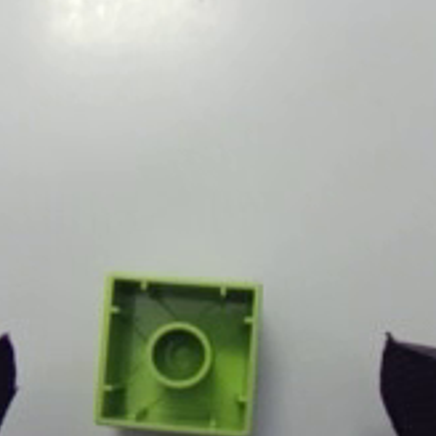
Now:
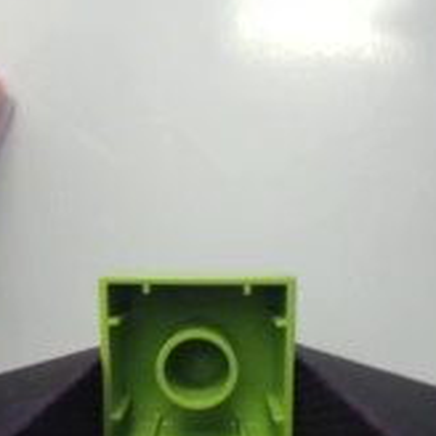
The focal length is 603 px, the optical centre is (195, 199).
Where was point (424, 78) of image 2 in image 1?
out of view
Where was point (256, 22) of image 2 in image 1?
out of view
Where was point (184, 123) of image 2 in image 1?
out of view
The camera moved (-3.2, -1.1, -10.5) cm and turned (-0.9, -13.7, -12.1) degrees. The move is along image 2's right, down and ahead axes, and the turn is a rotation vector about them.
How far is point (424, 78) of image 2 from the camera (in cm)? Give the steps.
Same point in image 1: out of view, so can't triangulate
Depth ~ 26.3 cm
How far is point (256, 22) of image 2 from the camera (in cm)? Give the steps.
Same point in image 1: out of view, so can't triangulate
Depth ~ 28.9 cm
